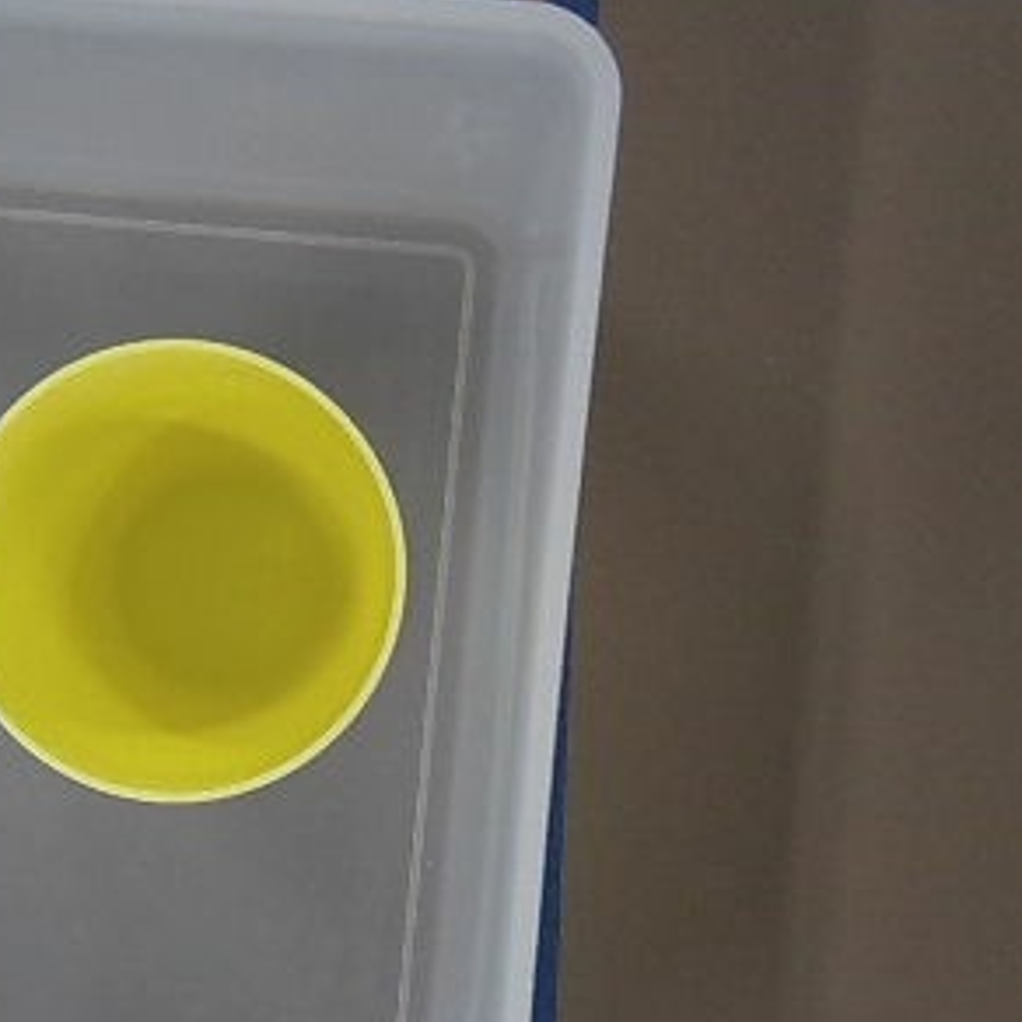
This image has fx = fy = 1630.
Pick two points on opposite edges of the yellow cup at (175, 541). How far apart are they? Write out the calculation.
True size ≈ 7.9 cm
Endpoints: (175, 341), (175, 799)
Size in the image = 799 − 341 = 458 px
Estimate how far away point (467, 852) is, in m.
0.349
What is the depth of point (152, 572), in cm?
34.8
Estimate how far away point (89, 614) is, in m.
0.336
